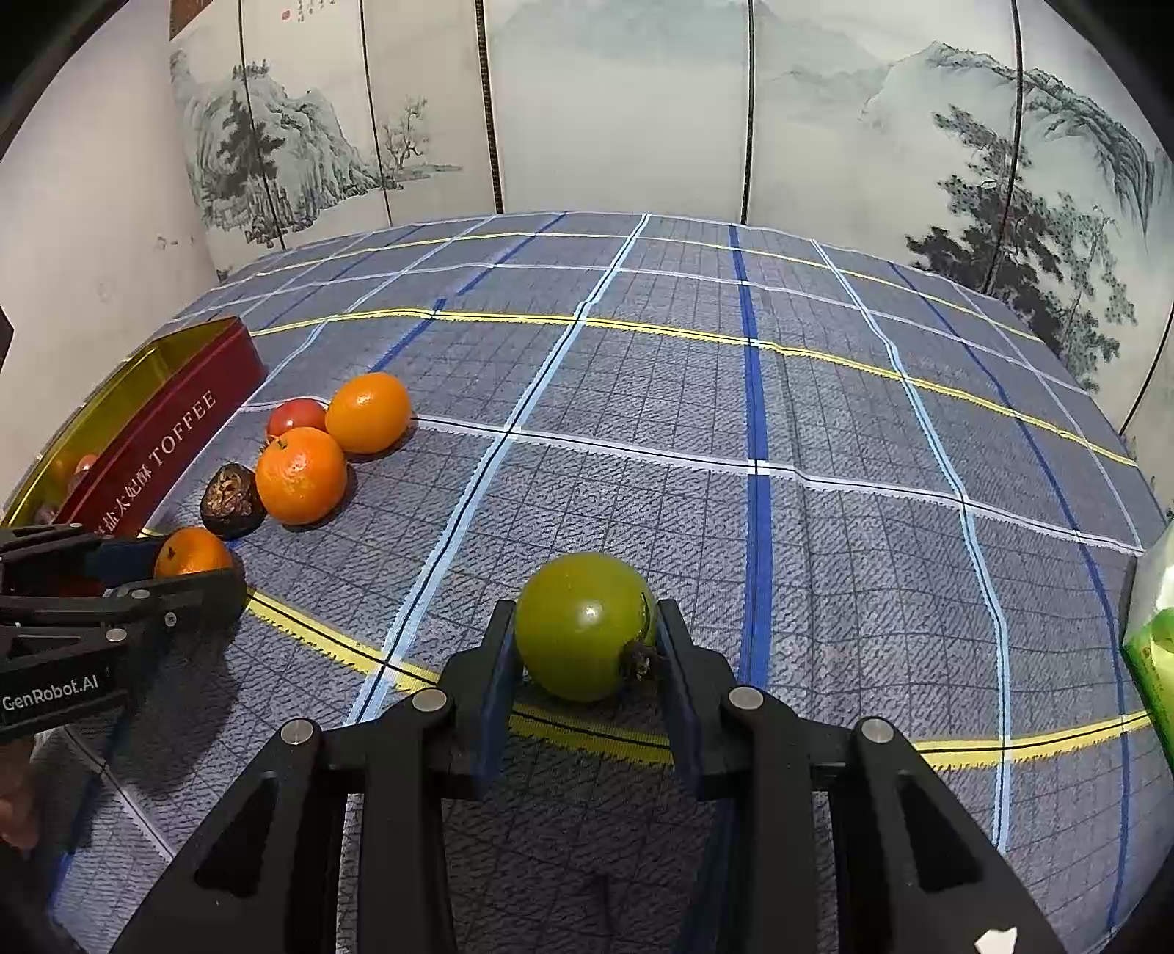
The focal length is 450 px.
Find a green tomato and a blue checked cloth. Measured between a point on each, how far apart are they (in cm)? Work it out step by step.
Green tomato: at (583, 625), depth ~ 9.2 cm
Blue checked cloth: at (808, 412), depth ~ 19.2 cm
Offset across the image ~ 12.6 cm
Depth offset = 19.2 - 9.2 = 10.0 cm
Straight-line distance = sqrt(offset across the image**2 + depth offset**2) = sqrt(12.6**2 + 10.0**2) = 16.1 cm
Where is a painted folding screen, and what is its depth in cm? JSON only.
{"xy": [624, 110], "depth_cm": 58.8}
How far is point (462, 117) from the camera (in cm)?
67.0
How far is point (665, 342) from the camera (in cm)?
23.8
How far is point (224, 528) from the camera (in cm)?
14.6
